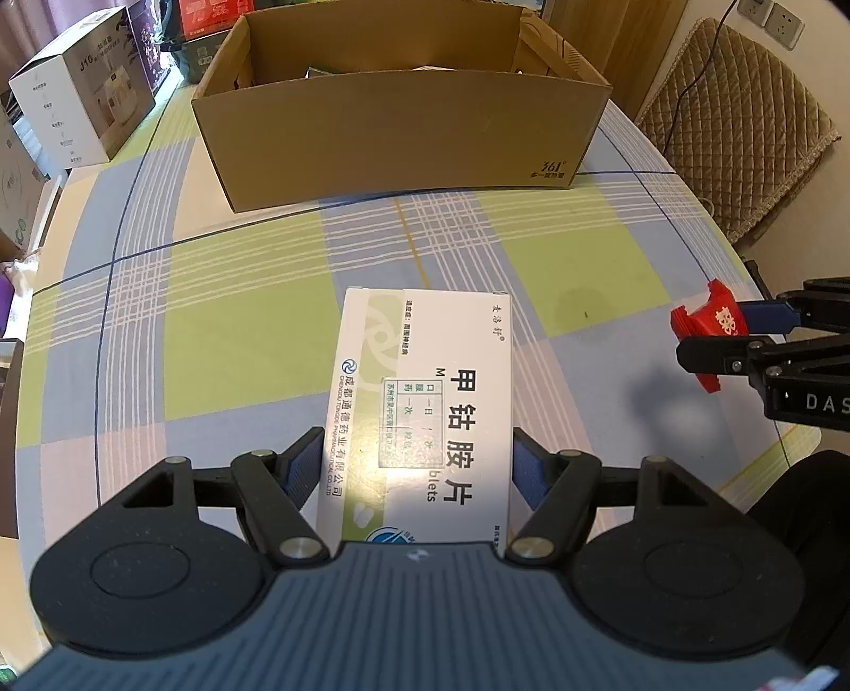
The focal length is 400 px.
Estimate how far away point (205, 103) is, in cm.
21.7
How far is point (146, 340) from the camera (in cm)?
26.9
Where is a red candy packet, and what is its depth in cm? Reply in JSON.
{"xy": [718, 318], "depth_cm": 15.8}
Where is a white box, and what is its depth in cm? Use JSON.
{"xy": [417, 430], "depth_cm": 14.0}
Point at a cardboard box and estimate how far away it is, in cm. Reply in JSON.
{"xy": [379, 125], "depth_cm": 27.3}
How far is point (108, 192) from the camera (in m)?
0.338
